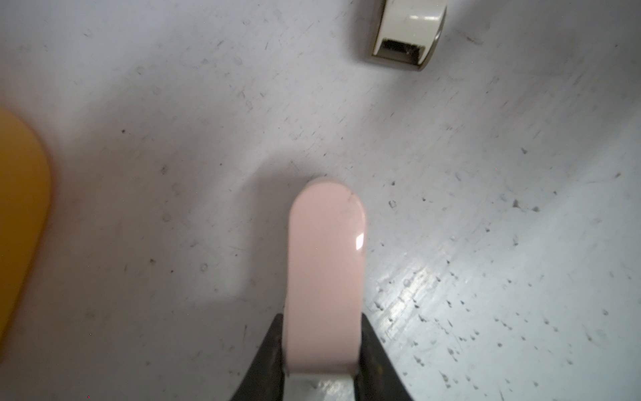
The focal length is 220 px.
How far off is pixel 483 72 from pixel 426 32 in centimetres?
4.7

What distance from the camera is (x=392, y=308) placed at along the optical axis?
10.6 cm

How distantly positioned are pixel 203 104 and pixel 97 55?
0.200ft

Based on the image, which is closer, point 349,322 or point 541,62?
point 349,322

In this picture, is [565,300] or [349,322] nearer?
[349,322]

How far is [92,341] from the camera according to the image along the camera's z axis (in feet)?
0.343

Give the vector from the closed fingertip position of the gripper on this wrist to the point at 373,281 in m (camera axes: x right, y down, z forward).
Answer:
(0.026, -0.013, 0.012)

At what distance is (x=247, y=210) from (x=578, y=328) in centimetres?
16.4

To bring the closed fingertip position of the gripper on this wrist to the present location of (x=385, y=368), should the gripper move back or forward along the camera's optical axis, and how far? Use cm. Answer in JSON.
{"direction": "back", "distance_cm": 2.9}

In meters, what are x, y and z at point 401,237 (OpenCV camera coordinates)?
(0.039, 0.019, 0.108)

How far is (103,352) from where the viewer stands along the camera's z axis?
104mm

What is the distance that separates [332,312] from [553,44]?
6.40 inches

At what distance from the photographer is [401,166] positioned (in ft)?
0.360

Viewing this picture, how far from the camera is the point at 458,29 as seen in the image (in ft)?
0.378

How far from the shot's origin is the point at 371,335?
7.9cm

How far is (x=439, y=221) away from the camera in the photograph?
0.354 feet

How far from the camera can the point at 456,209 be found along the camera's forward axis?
4.27 inches

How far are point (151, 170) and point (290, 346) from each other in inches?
3.96

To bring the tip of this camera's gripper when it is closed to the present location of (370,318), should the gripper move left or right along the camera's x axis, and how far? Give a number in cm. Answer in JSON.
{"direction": "right", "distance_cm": 2.5}

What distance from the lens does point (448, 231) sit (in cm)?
10.8

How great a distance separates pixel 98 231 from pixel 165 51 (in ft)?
0.293

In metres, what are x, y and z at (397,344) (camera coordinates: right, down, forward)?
(0.036, 0.065, 0.105)

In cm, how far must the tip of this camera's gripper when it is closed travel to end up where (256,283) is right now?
3.4

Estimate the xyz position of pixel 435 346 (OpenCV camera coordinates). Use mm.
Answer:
(54, 65, 104)
